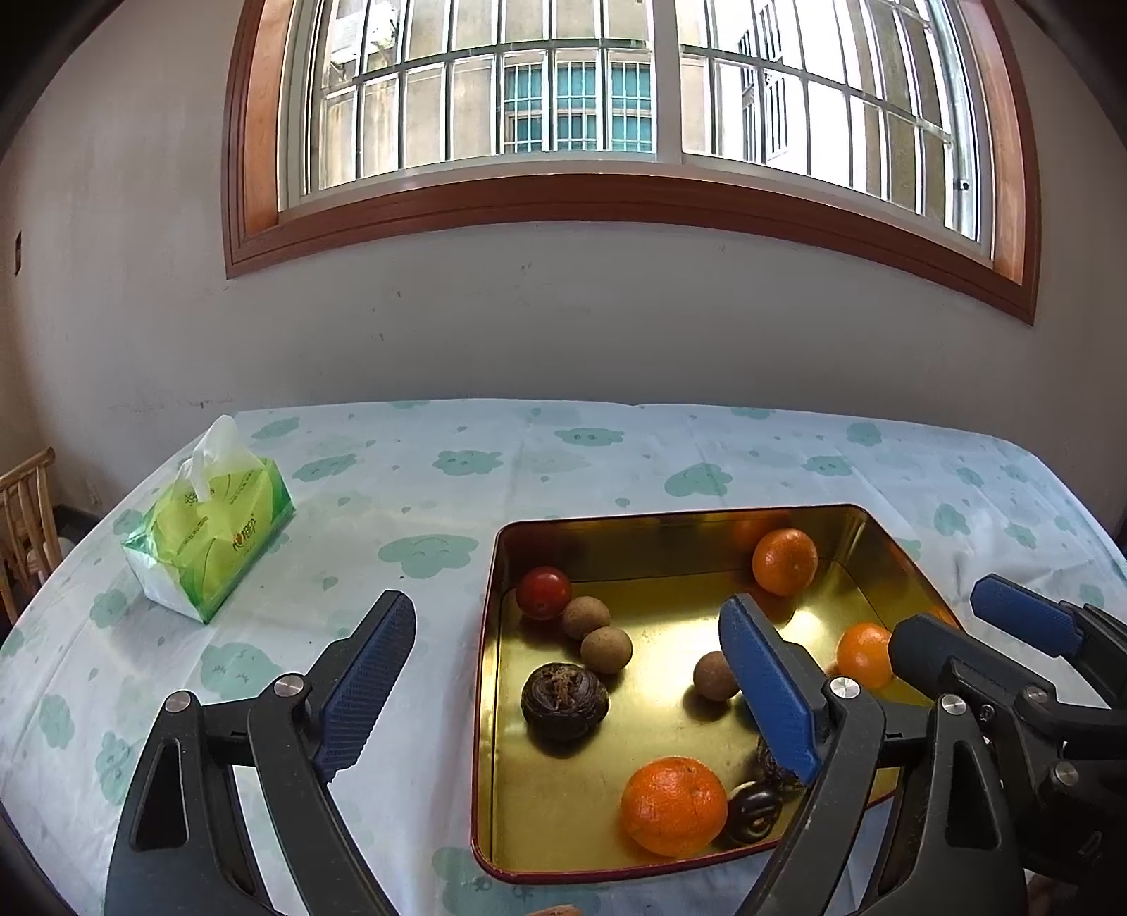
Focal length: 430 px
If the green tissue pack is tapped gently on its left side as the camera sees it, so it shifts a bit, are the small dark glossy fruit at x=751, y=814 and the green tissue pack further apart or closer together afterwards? Closer together
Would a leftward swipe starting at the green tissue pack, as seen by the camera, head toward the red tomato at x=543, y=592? No
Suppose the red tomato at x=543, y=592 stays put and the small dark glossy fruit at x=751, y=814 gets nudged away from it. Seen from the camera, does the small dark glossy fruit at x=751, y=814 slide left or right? Right
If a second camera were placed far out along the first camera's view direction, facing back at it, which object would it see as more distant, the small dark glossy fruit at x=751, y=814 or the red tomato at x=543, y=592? The small dark glossy fruit
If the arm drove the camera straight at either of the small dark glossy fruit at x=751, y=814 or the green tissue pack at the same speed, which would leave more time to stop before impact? The green tissue pack
